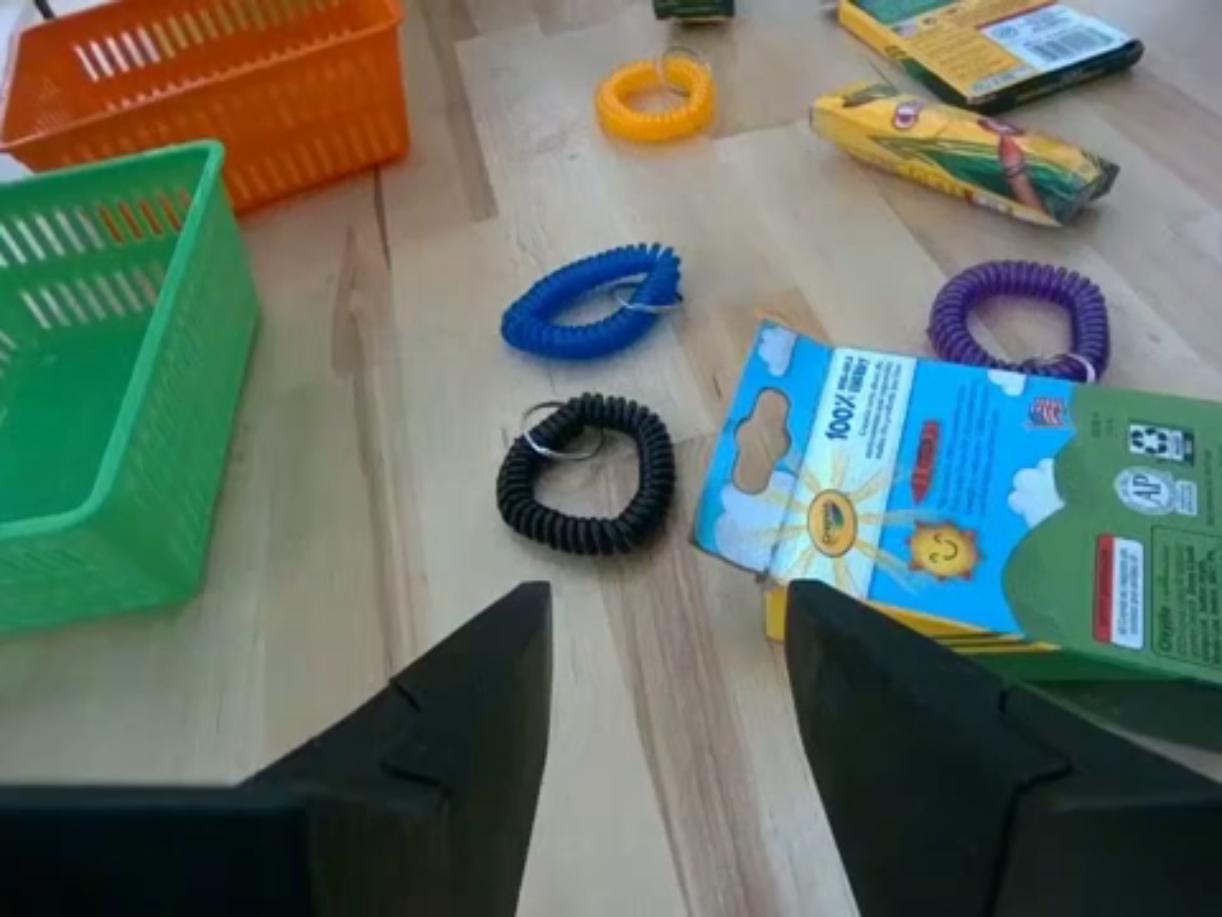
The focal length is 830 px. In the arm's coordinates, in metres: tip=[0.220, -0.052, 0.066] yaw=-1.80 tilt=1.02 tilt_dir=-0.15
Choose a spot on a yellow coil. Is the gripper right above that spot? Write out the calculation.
Yellow coil: at (637, 126)
Where the gripper would land: (703, 796)
Error right in the image ≈ -0.005 m
Error up in the image ≈ 0.254 m
Image right, in the arm's axes = (cos(yaw), sin(yaw)) = (cos(-1.80), sin(-1.80)) = (-0.227, -0.974)
Image up, in the arm's axes = (-sin(yaw), cos(yaw)) = (0.974, -0.227)
Move = error right × image right + error up × image up = -0.005 × (-0.227, -0.974) + 0.254 × (0.974, -0.227) = (0.249, -0.053) m
Target = tip + move = (0.220, -0.052) + (0.249, -0.053) = (0.469, -0.105) m
Distance to move = √(0.249² + (-0.053)²) = 0.255 m
Lined up (within 0.02 m)? 0.255 ≥ 0.02, so no
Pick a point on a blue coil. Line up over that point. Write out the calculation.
Blue coil: at (571, 342)
Where the gripper would land: (703, 796)
Error right in the image ≈ -0.029 m
Error up in the image ≈ 0.134 m
Image right, in the arm's axes = (cos(yaw), sin(yaw)) = (cos(-1.80), sin(-1.80)) = (-0.227, -0.974)
Image up, in the arm's axes = (-sin(yaw), cos(yaw)) = (0.974, -0.227)
Move = error right × image right + error up × image up = -0.029 × (-0.227, -0.974) + 0.134 × (0.974, -0.227) = (0.137, -0.002) m
Target = tip + move = (0.220, -0.052) + (0.137, -0.002) = (0.357, -0.054) m
Distance to move = √(0.137² + (-0.002)²) = 0.137 m
Lined up before moving (within 0.02 m)? 0.137 ≥ 0.02, so no
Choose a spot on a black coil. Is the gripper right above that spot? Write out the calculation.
Black coil: at (571, 533)
Where the gripper would land: (703, 796)
Error right in the image ≈ -0.028 m
Error up in the image ≈ 0.064 m
Image right, in the arm's axes = (cos(yaw), sin(yaw)) = (cos(-1.80), sin(-1.80)) = (-0.227, -0.974)
Image up, in the arm's axes = (-sin(yaw), cos(yaw)) = (0.974, -0.227)
Move = error right × image right + error up × image up = -0.028 × (-0.227, -0.974) + 0.064 × (0.974, -0.227) = (0.069, 0.013) m
Target = tip + move = (0.220, -0.052) + (0.069, 0.013) = (0.289, -0.039) m
Distance to move = √(0.069² + 0.013²) = 0.070 m
Lined up (within 0.02 m)? 0.070 ≥ 0.02, so no
